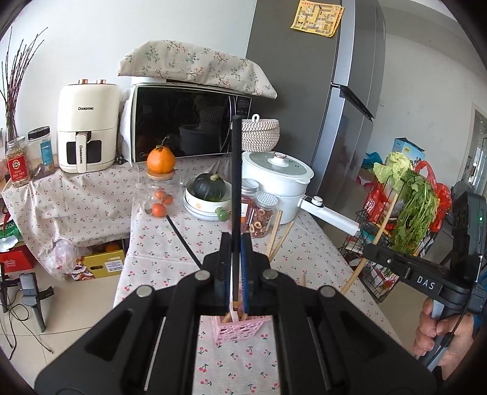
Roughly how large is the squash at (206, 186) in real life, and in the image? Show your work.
Physical size ≈ 9.9 cm
Opposite edges: (192, 184), (225, 189)
Apparent size = √((225 − 192)² + (189 − 184)²) = 33 px
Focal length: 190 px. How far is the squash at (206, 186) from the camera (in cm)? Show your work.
Depth = focal length × physical size / apparent size = 190 × 9.9 / 33 = 57.0 cm
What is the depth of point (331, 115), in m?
0.62
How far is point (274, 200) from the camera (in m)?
0.48
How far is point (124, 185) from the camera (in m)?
0.57
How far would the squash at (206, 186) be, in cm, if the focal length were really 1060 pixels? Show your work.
Depth = focal length × physical size / apparent size = 1060 × 9.9 / 33 = 318.0 cm
